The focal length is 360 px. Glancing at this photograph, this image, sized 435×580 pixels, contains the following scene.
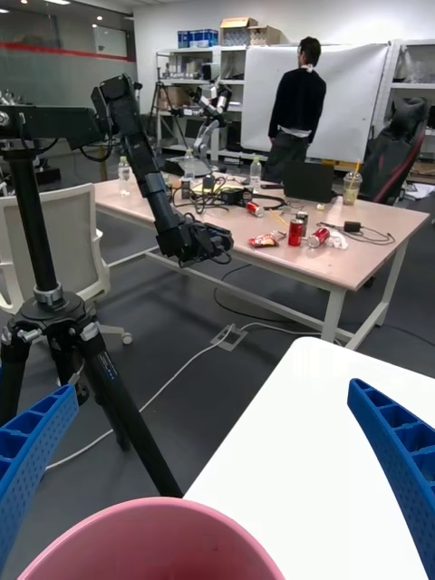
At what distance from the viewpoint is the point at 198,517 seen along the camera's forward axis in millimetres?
229

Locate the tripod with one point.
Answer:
[54,308]

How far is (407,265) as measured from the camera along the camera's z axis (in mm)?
3113

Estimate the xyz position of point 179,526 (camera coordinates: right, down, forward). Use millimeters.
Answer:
(-24, 156, 235)

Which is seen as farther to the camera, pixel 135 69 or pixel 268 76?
pixel 135 69

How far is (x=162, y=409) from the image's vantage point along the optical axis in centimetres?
165.2

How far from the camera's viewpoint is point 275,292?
2.65 meters

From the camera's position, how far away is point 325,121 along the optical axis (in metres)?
5.38

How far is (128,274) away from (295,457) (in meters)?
2.57

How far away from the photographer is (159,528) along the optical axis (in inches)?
9.33

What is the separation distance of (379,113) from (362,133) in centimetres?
35.9

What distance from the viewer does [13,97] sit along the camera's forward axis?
4.62 meters

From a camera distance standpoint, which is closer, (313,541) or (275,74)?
(313,541)

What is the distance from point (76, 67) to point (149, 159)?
24.282 feet

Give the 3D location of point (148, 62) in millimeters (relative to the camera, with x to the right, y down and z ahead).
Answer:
(-1332, -4543, 6974)

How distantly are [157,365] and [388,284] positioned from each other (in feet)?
4.76

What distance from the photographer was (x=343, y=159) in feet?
17.91

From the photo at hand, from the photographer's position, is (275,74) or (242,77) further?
(242,77)
